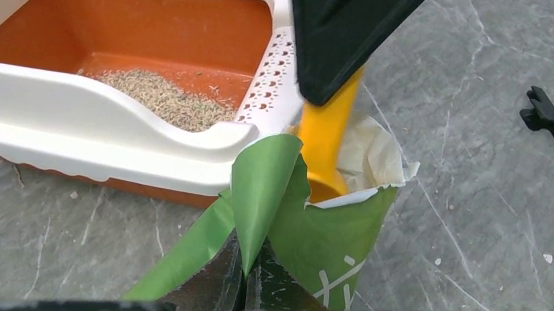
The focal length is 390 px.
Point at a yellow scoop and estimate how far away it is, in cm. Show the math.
Location: (322, 128)
Edge pixels: (298, 130), (343, 136)
Span in the image = √((343 − 298)² + (136 − 130)²) = 45 px
Real span ≈ 2.4 cm
Depth = focal length × real span ÷ span in the image = 390 × 2.4 ÷ 45 = 20.8 cm
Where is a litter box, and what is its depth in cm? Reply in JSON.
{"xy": [42, 17], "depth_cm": 49.8}
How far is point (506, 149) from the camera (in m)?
0.454
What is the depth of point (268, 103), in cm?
35.6
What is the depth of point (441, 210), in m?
0.411
